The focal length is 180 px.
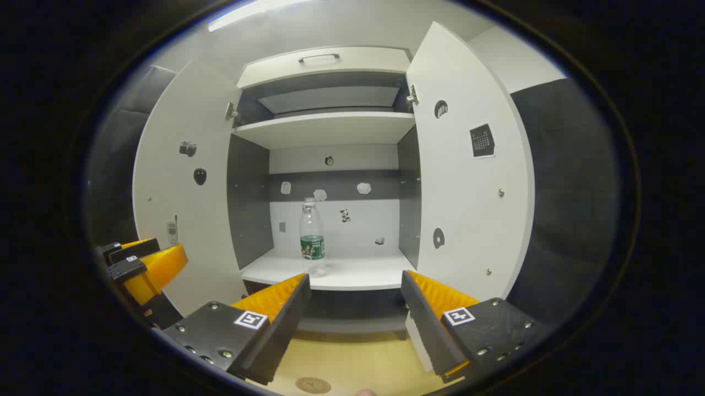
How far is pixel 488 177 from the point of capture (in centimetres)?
15.3

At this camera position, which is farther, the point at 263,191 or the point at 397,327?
the point at 263,191

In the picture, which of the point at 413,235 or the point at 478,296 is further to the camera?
the point at 413,235

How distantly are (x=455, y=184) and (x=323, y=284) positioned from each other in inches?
14.16

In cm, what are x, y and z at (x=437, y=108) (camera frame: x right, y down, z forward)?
(14.9, -18.9, 24.1)

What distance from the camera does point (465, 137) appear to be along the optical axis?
186mm

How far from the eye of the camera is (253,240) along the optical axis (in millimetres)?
485

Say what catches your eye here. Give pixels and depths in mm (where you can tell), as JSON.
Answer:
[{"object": "yellow tabletop", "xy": [358, 366]}, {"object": "round coaster", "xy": [312, 385]}, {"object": "bottle", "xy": [312, 237], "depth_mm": 424}]

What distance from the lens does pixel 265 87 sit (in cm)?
34.5

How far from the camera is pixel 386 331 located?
38.6 centimetres

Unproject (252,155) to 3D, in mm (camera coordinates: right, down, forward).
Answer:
(-327, -173, 482)

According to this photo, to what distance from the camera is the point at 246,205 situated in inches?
18.13

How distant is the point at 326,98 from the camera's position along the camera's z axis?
20.13 inches

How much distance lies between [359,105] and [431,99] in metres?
0.412

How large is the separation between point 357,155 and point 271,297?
0.586 metres

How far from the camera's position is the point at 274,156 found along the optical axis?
23.92 inches

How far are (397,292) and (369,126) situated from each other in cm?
65.2

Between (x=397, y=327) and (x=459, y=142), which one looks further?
(x=397, y=327)
